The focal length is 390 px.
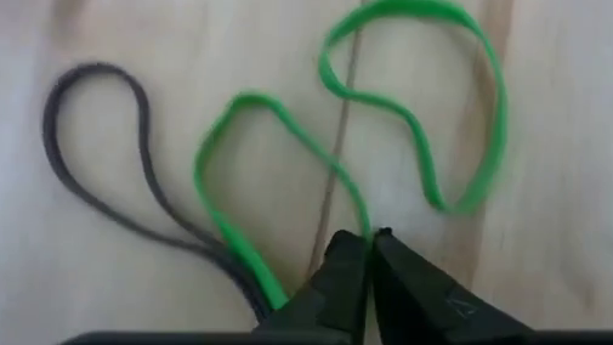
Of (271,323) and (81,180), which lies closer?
(271,323)

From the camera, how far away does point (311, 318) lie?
2.40 inches

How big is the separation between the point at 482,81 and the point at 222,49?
72 millimetres

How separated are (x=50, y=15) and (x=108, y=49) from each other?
0.018 meters

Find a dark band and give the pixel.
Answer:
(112, 167)

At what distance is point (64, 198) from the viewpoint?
10.4 centimetres

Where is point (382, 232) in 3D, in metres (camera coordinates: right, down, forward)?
(0.020, 0.016, 0.103)

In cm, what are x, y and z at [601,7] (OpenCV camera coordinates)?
(8.6, -4.8, 10.9)

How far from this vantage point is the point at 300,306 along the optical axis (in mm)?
66

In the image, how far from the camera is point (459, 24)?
0.109m

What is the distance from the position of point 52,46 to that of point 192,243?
0.064 m

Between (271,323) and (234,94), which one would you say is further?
(234,94)

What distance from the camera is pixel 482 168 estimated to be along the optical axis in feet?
0.345

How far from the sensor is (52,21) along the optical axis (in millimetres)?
109

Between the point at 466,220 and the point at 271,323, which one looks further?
the point at 466,220

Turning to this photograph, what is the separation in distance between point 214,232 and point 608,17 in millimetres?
128

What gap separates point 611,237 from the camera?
0.337 feet

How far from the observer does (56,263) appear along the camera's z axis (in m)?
0.103
